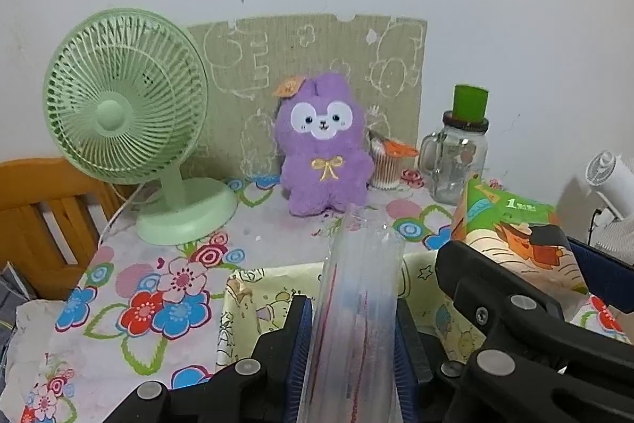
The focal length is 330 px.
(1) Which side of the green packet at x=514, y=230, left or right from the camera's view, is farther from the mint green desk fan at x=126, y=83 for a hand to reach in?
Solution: right
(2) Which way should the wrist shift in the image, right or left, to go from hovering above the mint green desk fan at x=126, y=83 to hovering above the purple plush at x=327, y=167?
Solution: right
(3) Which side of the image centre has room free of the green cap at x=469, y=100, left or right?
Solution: left
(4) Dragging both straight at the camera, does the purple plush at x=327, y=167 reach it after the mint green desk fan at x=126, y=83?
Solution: yes
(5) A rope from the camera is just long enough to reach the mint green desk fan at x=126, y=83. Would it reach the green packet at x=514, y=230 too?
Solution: yes
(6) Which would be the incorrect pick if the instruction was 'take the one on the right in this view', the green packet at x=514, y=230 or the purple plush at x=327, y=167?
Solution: the purple plush
